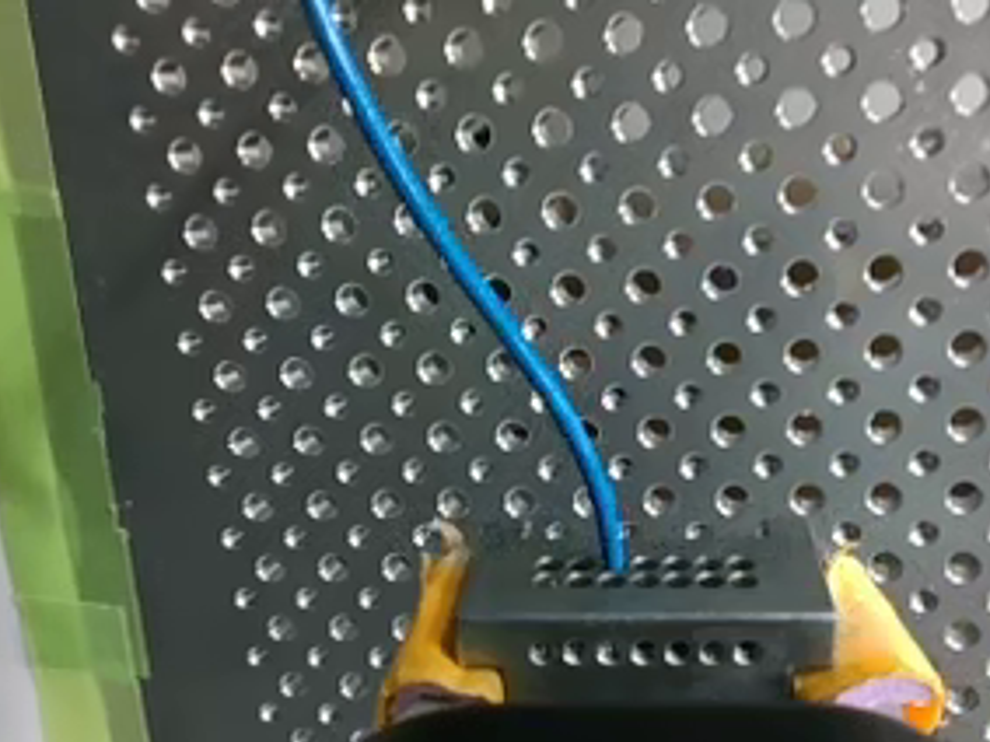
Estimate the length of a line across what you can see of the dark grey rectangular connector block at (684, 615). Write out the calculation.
Physical span ≈ 4.3 cm
Edges: (458, 627), (832, 608)
Apparent span = √((832 - 458)² + (627 - 608)²) = 374 px
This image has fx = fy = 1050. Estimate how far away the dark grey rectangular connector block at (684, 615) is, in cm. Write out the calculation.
Distance = focal length · physical span / apparent span = 1050 · 4.3 / 374 = 12.1 cm
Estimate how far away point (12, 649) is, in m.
0.347
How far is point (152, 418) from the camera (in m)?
0.308
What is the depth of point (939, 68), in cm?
24.4
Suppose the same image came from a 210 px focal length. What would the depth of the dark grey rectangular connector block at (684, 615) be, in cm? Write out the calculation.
Distance = focal length · physical span / apparent span = 210 · 4.3 / 374 = 2.4 cm
